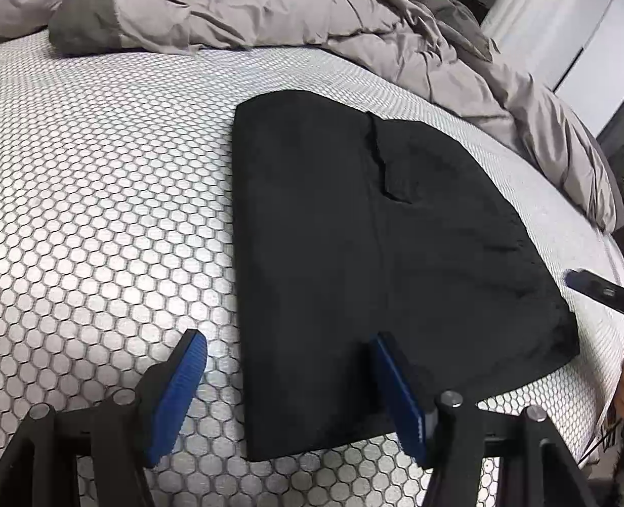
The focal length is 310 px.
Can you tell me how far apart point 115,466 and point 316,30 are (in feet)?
2.364

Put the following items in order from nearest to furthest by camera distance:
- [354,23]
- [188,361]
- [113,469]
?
[113,469] < [188,361] < [354,23]

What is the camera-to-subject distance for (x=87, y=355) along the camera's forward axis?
0.106 metres

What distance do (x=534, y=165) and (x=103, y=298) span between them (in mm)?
1058

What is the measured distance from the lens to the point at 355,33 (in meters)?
0.595

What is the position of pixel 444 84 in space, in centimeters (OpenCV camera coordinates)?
(34.2, -42.8, 66.1)

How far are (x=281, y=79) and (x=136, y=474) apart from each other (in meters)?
0.437

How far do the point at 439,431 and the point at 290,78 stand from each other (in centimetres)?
44.4

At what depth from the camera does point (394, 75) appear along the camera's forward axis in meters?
0.634

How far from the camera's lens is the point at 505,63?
2.258 feet

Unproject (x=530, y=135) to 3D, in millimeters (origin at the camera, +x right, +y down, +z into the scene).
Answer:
(647, -345, 706)

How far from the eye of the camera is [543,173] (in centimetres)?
76.8

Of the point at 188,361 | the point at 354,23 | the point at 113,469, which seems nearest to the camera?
the point at 113,469

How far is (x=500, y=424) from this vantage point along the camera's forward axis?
0.217 ft

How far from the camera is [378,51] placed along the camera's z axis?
0.618 metres

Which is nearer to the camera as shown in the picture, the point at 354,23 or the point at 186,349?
the point at 186,349

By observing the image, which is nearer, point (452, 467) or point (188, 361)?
point (452, 467)

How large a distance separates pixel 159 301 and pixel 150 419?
8.2cm

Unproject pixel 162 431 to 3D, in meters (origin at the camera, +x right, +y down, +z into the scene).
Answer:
(-0.039, 0.048, 0.067)

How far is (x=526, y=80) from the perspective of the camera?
2.178ft

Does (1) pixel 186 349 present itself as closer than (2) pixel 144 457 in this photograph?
No

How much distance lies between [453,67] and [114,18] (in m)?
0.796

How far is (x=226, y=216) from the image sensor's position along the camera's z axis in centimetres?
18.7
